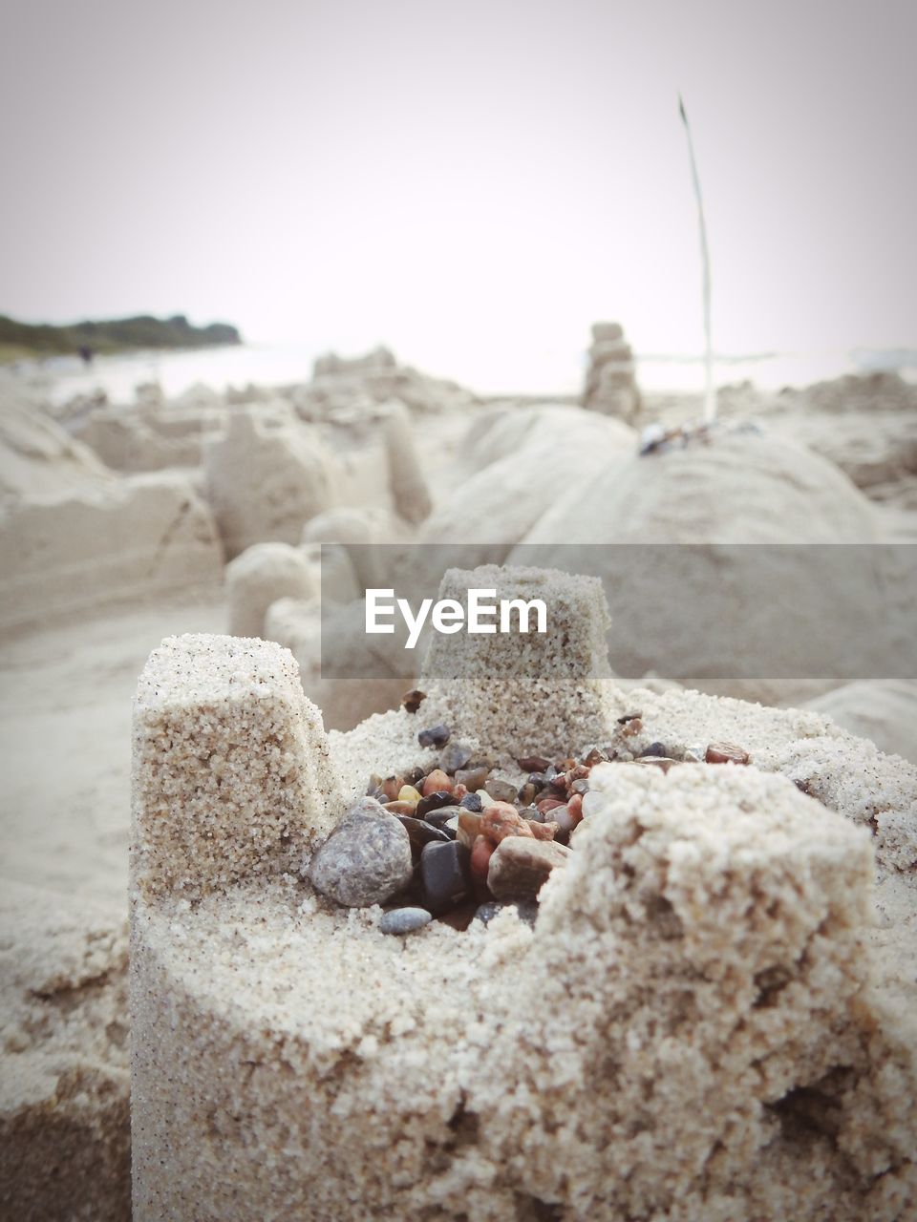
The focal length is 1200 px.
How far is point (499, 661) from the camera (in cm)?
33.2
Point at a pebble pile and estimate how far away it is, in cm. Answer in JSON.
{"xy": [474, 829], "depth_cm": 27.8}
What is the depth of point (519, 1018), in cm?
22.1
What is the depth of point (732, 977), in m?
0.21
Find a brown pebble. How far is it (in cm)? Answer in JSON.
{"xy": [523, 865], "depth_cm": 25.7}
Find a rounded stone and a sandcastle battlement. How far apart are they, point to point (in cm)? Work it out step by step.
Rounded stone: pixel (363, 858), depth ≈ 26.4 cm
Sandcastle battlement: pixel (223, 767), depth ≈ 26.6 cm
Offset in the image plane ≈ 3.7 cm
Depth offset = 26.6 - 26.4 = 0.2 cm
Total distance = √(offset in the image plane² + depth offset²) = √(3.7² + 0.2²) = 3.7 cm
